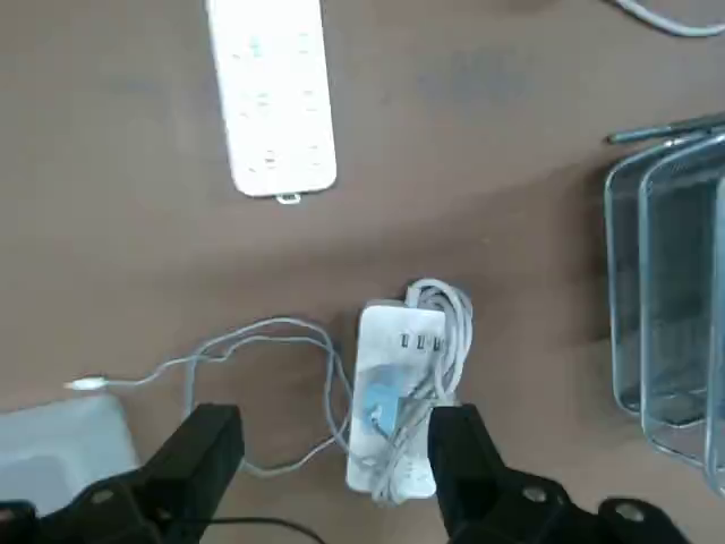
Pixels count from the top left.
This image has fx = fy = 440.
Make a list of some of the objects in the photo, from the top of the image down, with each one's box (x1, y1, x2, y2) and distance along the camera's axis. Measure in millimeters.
1. white usb power strip: [207, 0, 336, 197], 330 mm
2. clear plastic container: [605, 136, 702, 415], 380 mm
3. white charging cable: [372, 279, 474, 505], 361 mm
4. white usb power strip: [347, 300, 445, 502], 384 mm
5. white charging cable: [66, 317, 351, 477], 390 mm
6. white plastic box: [0, 396, 138, 516], 282 mm

